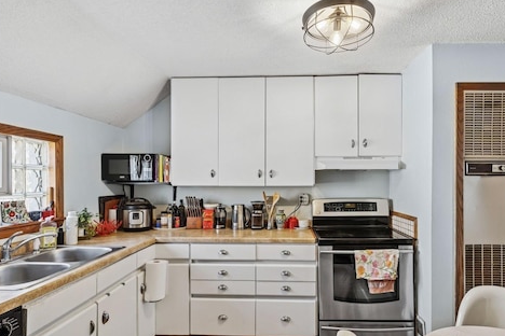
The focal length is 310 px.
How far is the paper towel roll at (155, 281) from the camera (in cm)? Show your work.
Endpoints: (156, 259), (154, 302)
Physical span ≈ 32.4 cm
Span in the image = √((156 − 154)² + (302 − 259)²) = 43 px
Distance = focal length × physical span / span in the image = 310 × 32.4 / 43 = 233.6 cm
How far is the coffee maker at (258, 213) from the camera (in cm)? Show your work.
Endpoints: (258, 200), (257, 229)
Physical span ≈ 27.1 cm
Span in the image = √((258 − 257)² + (229 − 200)²) = 29 px
Distance = focal length × physical span / span in the image = 310 × 27.1 / 29 = 289.7 cm
